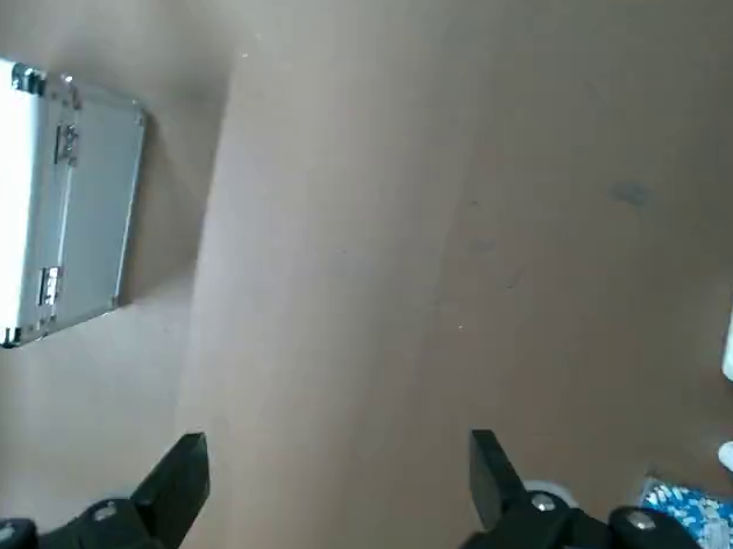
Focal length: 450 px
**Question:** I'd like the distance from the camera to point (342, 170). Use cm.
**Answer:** Roughly 50.3 cm.

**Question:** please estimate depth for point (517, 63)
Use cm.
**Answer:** Roughly 47.0 cm.

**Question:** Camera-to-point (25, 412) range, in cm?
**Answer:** Roughly 58.8 cm.

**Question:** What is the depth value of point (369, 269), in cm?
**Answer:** Roughly 51.7 cm.

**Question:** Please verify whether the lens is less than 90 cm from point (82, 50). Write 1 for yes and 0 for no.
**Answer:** 1

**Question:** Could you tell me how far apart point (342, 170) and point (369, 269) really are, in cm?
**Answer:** Roughly 11.5 cm.

